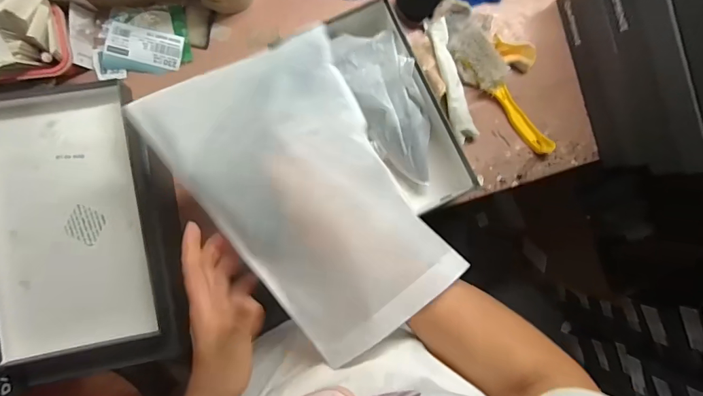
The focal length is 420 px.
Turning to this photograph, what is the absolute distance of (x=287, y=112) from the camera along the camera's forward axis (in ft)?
1.251

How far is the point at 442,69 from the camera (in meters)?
0.638

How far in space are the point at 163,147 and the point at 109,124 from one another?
179mm

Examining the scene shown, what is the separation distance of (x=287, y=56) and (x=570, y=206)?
3.686 ft

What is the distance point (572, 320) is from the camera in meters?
1.362

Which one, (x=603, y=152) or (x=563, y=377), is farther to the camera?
(x=603, y=152)

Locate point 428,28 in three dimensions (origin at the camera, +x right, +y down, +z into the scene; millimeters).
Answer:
(119, -262, 645)

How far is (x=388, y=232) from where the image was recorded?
362 mm

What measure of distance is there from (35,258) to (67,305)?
6.7 centimetres

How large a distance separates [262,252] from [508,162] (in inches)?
18.08

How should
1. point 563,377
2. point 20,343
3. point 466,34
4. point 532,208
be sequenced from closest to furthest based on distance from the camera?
point 563,377 → point 20,343 → point 466,34 → point 532,208

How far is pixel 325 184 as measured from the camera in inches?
14.41

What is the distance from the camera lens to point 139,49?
1.961 ft

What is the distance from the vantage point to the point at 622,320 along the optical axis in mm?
1139

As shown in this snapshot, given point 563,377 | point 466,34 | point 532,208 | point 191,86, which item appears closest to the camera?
point 563,377

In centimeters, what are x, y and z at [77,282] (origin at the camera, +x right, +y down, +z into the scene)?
(-33.2, 10.3, 50.5)

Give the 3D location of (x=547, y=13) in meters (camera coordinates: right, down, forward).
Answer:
(0.322, -0.303, 0.685)

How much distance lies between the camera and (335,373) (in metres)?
0.369

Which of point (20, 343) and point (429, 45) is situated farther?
point (429, 45)

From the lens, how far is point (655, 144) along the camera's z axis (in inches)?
22.68

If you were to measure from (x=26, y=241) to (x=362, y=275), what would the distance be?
42.1cm

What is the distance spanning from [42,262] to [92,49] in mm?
308

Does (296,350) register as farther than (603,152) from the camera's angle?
No
